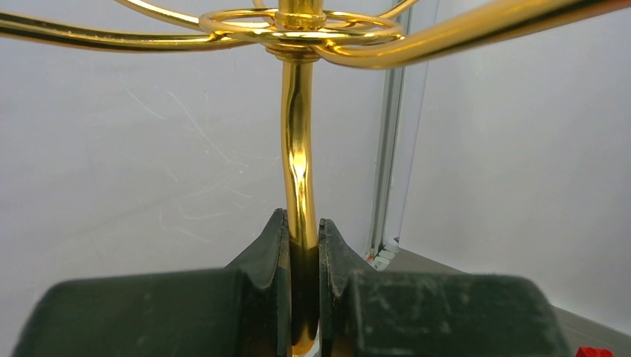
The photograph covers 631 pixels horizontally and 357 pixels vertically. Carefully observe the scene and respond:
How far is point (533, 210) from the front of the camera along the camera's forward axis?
57.6 cm

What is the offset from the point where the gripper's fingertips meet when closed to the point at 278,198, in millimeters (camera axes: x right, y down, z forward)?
(-47, 8, 294)

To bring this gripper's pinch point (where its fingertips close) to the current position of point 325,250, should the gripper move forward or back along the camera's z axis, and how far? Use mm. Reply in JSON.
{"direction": "back", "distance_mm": 54}

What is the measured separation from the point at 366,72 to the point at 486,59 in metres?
0.207

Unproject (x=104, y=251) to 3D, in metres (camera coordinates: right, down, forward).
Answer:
(-0.177, 0.060, 0.267)

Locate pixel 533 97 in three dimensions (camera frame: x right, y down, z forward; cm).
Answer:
(36.2, -13.5, 52.8)

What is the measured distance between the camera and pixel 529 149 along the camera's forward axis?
553 mm

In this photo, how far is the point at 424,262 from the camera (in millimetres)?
699

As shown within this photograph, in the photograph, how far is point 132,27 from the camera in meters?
0.247

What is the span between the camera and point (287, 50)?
91mm

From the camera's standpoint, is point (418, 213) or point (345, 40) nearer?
point (345, 40)

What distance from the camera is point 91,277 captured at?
3.3cm

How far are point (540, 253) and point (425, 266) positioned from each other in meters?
0.213

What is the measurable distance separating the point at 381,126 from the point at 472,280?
0.653m

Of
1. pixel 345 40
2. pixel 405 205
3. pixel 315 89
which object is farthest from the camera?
pixel 405 205

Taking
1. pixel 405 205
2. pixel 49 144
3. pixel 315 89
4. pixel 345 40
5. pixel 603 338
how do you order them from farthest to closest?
pixel 405 205, pixel 603 338, pixel 315 89, pixel 49 144, pixel 345 40

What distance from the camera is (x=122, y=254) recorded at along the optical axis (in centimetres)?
28.1

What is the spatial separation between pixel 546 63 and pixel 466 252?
1.244 feet

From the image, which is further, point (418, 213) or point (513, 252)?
point (418, 213)

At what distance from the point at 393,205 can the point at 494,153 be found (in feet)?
0.789

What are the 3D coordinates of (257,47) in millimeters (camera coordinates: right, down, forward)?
(-62, -143, 347)

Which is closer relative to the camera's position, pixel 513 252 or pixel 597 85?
pixel 597 85

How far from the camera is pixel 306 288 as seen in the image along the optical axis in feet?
0.331

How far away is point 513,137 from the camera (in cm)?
56.2

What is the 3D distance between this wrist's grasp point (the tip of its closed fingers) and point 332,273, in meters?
0.073

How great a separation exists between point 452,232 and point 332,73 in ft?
1.404

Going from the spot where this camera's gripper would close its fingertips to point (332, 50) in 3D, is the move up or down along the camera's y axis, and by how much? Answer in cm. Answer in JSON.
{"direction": "up", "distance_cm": 5.3}
